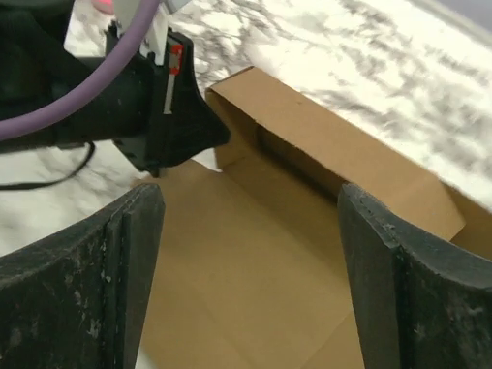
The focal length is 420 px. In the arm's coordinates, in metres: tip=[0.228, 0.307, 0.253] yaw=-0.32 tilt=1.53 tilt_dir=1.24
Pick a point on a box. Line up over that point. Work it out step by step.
Box: pixel (251, 307)
Spot straight below the gripper: (229, 338)
Offset right in the picture ≈ 0.016 m
Offset up in the picture ≈ 0.022 m
Picture right, in the arm's axes = (cos(yaw), sin(yaw)) = (cos(-0.32), sin(-0.32)) = (0.949, -0.315)
Picture up, in the arm's axes = (-sin(yaw), cos(yaw)) = (0.315, 0.949)
Move = offset right × picture right + offset up × picture up = 0.016 × (0.949, -0.315) + 0.022 × (0.315, 0.949) = (0.022, 0.016) m
Target = tip + move = (0.228, 0.307) + (0.022, 0.016) = (0.250, 0.323) m
Length of the move = √(0.022² + 0.016²) = 0.027 m
Lined up to begin with (within 0.02 m)? 0.027 ≥ 0.02, so no
